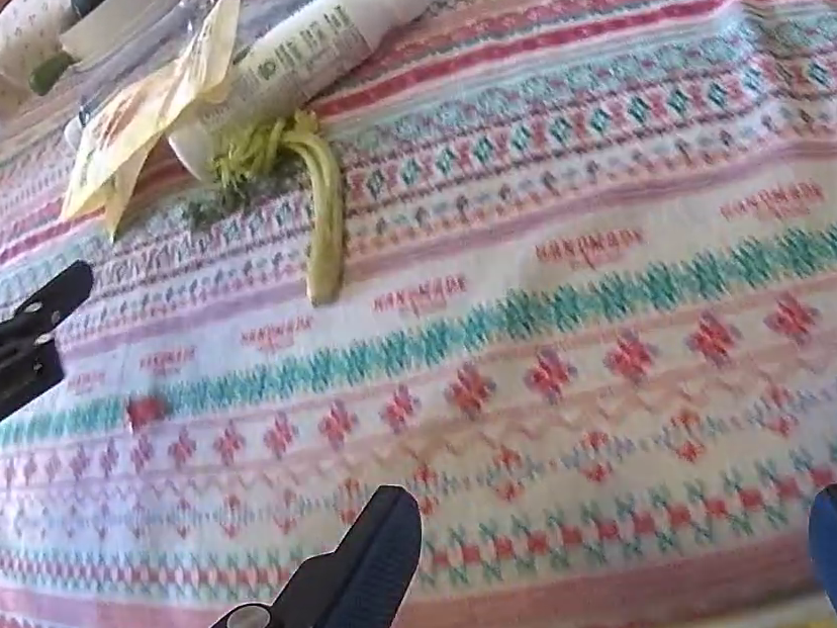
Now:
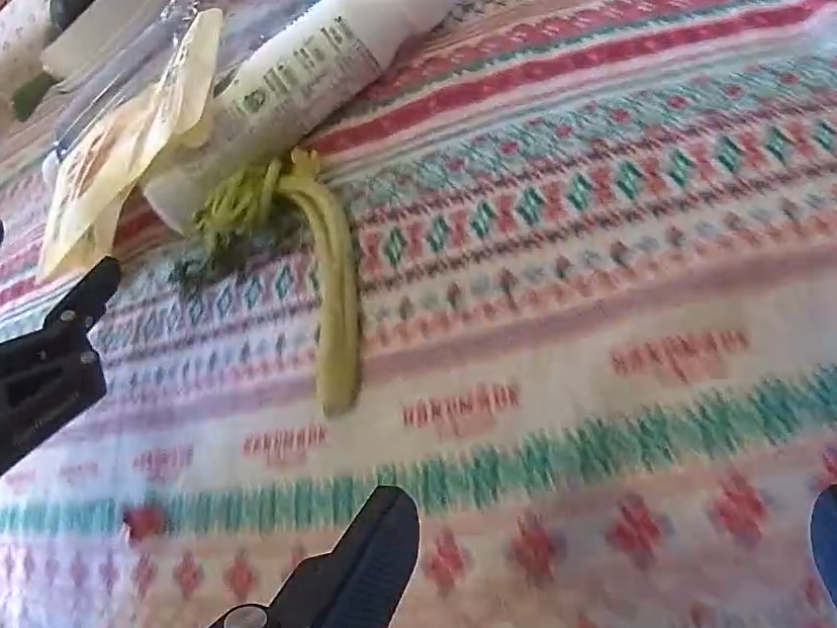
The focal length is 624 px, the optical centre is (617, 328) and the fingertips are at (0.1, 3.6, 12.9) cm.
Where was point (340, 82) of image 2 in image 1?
[336, 59]
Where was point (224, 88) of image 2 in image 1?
[243, 58]
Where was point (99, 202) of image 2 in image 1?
[127, 151]
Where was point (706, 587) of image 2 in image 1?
[602, 417]
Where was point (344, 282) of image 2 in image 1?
[333, 210]
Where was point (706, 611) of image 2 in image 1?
[602, 436]
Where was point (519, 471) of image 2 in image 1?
[461, 336]
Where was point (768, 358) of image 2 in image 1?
[657, 250]
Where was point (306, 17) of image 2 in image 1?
[310, 7]
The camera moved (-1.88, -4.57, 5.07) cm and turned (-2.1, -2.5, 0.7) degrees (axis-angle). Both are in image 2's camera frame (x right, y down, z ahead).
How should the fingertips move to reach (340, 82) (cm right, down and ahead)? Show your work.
Same point in image 1: (336, 59)
Lens distortion: too large to triangulate
Depth by eye ≈ 23.9 cm
Right of the camera ≈ -12.2 cm
Down from the camera ≈ -10.8 cm
From the fingertips = (right, down, depth) − fingertips = (-12.2, -10.8, 23.9) − (0.1, 3.6, 12.9) = (-12.3, -14.4, 11.0) cm
Between the fingers? no
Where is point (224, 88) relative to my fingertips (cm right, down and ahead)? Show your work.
Same point in image 1: (243, 58)
Lens distortion: too large to triangulate
Depth by eye ≈ 21.8 cm
Right of the camera ≈ -17.2 cm
Down from the camera ≈ -10.5 cm
From the fingertips = (right, down, depth) − fingertips = (-17.2, -10.5, 21.8) − (0.1, 3.6, 12.9) = (-17.3, -14.1, 8.9) cm
Between the fingers? no
